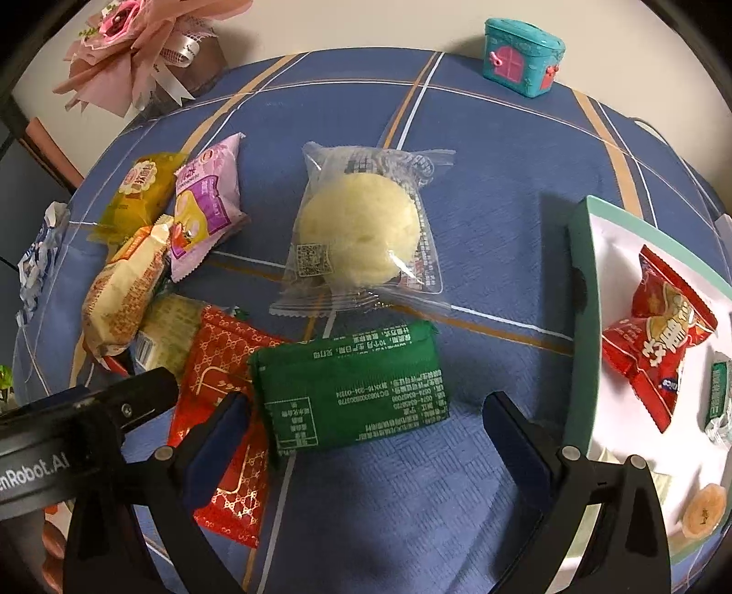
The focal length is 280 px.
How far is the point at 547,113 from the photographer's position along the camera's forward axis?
0.599 feet

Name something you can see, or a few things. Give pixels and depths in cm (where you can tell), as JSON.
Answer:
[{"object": "clear-wrapped pale bun", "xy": [362, 229]}, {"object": "pink bouquet", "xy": [137, 60]}, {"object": "white tray", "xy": [581, 320], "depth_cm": 11.2}, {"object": "teal toy box", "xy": [522, 55]}, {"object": "green packet", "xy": [352, 389], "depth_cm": 9.9}, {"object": "red candy packet", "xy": [654, 338]}]

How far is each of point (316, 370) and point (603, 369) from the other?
0.486 ft

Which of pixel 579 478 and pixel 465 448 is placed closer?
pixel 579 478

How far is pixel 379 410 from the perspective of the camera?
0.321 ft

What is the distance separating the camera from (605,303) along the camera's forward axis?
120 mm

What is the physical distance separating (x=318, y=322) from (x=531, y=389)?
0.111 metres

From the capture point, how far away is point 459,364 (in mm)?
124

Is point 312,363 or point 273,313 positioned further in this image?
point 273,313

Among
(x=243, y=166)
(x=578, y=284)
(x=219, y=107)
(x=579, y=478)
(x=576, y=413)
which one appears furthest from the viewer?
(x=219, y=107)

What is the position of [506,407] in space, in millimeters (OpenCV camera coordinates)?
(51, 34, 88)

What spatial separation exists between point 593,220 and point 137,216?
1.031ft

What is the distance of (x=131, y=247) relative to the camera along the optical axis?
123 millimetres

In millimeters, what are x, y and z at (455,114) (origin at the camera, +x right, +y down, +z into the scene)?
(77, -169, 184)

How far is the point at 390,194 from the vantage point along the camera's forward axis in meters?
0.116

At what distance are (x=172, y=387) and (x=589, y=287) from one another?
202mm

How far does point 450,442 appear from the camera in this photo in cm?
11.2

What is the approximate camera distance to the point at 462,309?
5.21 inches
